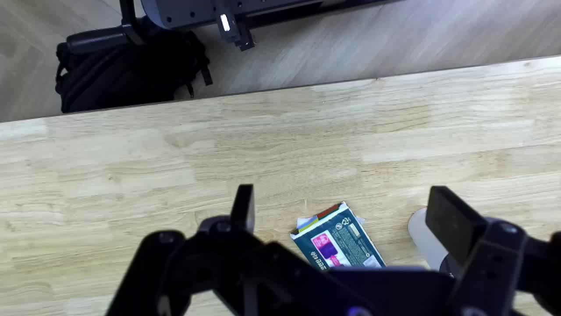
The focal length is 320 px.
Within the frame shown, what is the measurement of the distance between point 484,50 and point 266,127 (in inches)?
47.72

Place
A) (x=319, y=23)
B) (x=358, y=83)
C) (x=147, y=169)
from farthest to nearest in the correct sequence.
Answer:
(x=319, y=23) > (x=147, y=169) > (x=358, y=83)

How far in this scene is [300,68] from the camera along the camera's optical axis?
1.304 metres

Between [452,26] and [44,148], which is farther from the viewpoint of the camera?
[452,26]

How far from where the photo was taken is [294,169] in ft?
1.781

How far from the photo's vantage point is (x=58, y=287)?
0.607m

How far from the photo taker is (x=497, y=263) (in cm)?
9.0

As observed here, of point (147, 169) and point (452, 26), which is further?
point (452, 26)

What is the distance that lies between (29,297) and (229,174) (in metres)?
0.463

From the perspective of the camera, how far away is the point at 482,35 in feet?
4.219

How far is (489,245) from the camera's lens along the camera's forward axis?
0.321 feet

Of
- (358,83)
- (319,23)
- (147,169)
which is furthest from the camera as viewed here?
(319,23)

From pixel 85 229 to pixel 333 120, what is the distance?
1.554ft

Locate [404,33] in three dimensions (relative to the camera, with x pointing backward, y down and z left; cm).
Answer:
(-127.6, -49.9, -48.7)

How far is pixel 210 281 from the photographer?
11.6cm

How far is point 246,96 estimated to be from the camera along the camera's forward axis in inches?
19.96

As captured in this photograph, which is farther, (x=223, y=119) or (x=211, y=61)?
(x=211, y=61)

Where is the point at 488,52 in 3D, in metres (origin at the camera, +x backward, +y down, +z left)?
(-1.305, -0.432, -0.839)

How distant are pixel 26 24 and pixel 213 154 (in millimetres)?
1212

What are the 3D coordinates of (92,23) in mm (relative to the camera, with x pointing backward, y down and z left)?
(-1226, -519, 723)

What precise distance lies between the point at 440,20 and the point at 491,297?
144.4 centimetres

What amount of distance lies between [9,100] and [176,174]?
1224mm

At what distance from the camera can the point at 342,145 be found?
1.746ft
